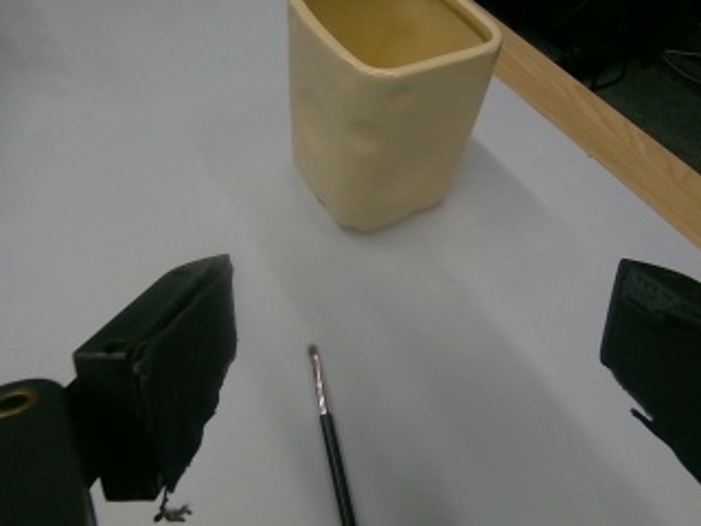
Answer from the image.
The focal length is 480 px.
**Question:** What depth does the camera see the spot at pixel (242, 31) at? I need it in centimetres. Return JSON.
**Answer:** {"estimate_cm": 39.3}

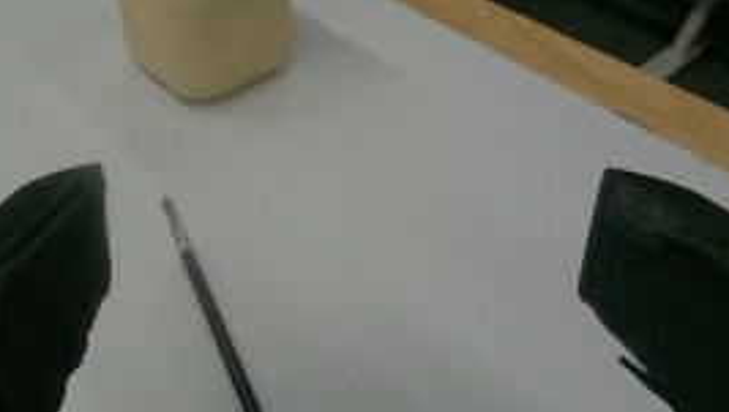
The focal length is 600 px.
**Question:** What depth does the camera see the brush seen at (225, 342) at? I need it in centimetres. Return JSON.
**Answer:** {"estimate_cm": 24.2}

